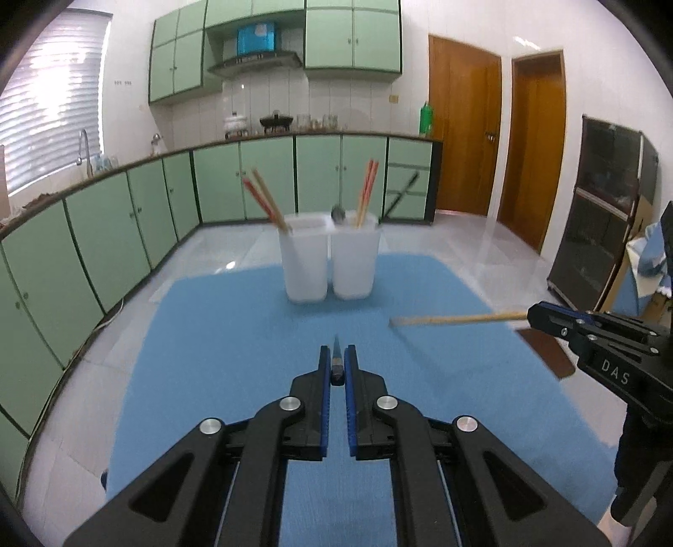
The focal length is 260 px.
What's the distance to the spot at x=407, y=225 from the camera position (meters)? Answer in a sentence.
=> The spot at x=407, y=225 sits about 2.12 meters away.
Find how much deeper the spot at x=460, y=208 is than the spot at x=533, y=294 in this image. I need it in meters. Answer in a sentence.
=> It's 1.24 meters deeper.
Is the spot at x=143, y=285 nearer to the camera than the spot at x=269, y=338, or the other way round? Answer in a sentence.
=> The spot at x=269, y=338 is closer to the camera.
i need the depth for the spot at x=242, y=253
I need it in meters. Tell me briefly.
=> Roughly 1.66 meters from the viewpoint.
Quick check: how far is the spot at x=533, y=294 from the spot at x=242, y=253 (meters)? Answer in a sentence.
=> It comes to 1.95 meters.
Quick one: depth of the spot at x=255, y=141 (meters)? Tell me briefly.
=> Estimated at 1.73 meters.
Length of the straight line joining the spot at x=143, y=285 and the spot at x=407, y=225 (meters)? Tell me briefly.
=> ~2.08 meters
